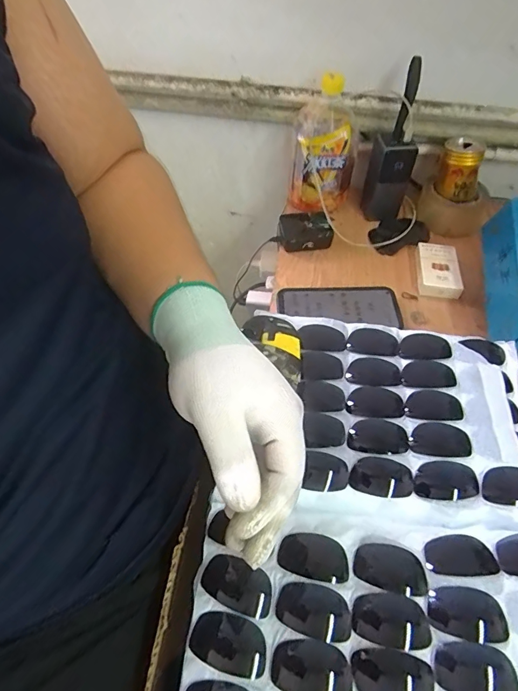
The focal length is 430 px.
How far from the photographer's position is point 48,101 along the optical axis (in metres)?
0.253

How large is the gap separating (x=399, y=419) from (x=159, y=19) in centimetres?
60.7

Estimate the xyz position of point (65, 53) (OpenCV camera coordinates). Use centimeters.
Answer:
(-11.4, -17.2, 25.5)

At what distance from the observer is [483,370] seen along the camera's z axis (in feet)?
1.407

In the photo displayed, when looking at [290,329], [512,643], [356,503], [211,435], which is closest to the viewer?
[211,435]

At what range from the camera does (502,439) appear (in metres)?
0.391

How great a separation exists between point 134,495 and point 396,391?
256 millimetres

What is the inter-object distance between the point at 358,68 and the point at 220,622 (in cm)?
72.8

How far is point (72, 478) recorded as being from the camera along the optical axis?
0.269 meters

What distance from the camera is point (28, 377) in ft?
0.806

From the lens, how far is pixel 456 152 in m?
0.604

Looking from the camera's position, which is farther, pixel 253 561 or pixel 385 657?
pixel 385 657

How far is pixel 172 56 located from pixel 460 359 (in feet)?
1.868

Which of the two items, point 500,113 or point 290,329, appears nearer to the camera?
point 290,329

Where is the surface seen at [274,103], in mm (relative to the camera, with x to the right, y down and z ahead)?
(24, -360, 628)

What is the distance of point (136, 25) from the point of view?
59.1 cm

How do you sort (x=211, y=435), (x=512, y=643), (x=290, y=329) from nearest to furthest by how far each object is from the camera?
(x=211, y=435)
(x=512, y=643)
(x=290, y=329)

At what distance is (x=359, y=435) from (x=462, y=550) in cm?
12.9

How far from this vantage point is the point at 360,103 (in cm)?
63.1

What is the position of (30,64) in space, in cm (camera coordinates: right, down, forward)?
(-12.4, -15.3, 23.7)

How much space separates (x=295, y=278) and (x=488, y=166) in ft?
1.310

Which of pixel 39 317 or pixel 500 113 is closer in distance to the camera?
pixel 39 317

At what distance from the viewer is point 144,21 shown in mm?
586
